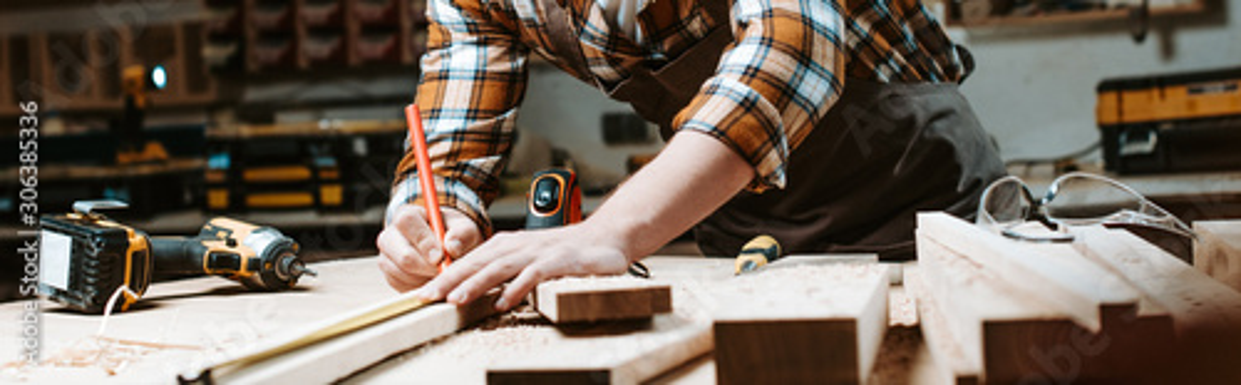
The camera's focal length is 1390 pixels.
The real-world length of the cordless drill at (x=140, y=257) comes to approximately 0.26 m.
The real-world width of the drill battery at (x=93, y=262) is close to 0.09 m.
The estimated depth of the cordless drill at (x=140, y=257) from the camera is 1.31 m.
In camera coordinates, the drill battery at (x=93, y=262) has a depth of 1.27 m.
